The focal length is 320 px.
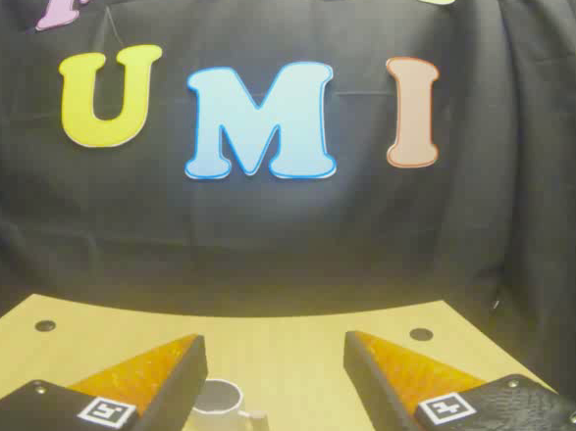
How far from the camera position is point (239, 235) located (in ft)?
2.43

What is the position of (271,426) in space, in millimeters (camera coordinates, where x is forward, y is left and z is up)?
(378, 18, -353)

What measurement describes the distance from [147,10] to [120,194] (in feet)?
1.87

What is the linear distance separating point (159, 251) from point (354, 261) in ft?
1.57

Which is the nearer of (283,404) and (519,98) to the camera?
(283,404)

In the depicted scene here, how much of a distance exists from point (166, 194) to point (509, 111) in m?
0.95

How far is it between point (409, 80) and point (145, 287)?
89.4 centimetres

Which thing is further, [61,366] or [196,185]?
[196,185]

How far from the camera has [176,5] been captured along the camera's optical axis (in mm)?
635

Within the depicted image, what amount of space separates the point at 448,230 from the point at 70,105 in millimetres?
1074

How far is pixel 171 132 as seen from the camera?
27.46 inches

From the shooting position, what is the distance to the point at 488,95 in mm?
695

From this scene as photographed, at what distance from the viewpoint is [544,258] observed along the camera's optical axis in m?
0.64

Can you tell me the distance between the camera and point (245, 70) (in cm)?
67.5

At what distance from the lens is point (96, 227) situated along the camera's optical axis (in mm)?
738

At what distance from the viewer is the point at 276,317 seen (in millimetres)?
732

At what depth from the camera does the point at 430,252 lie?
787mm

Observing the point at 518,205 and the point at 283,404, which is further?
the point at 518,205

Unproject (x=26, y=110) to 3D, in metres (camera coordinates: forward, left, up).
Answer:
(0.670, 0.761, 0.355)

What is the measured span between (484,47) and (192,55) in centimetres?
78.4

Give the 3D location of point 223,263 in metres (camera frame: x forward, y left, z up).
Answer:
(0.752, 0.153, -0.128)
